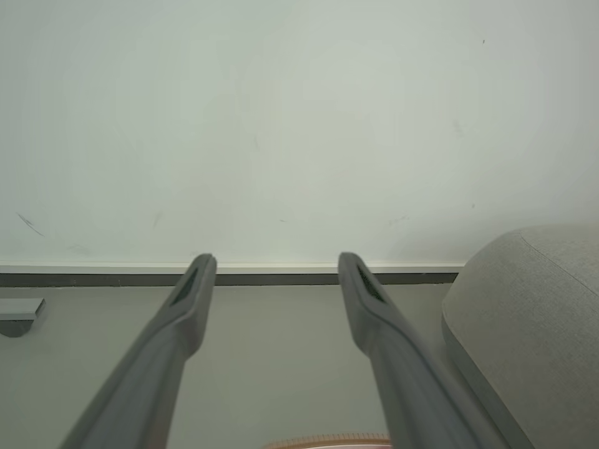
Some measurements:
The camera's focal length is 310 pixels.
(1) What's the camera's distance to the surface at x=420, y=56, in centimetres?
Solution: Close to 58.5 cm.
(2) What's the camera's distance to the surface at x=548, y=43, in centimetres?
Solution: Close to 62.0 cm.
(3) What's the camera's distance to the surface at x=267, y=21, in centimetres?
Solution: Close to 50.2 cm.
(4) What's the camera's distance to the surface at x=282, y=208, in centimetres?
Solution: Close to 69.0 cm.
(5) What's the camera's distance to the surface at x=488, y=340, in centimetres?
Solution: Close to 53.4 cm.
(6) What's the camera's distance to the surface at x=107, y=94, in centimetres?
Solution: Close to 49.8 cm.
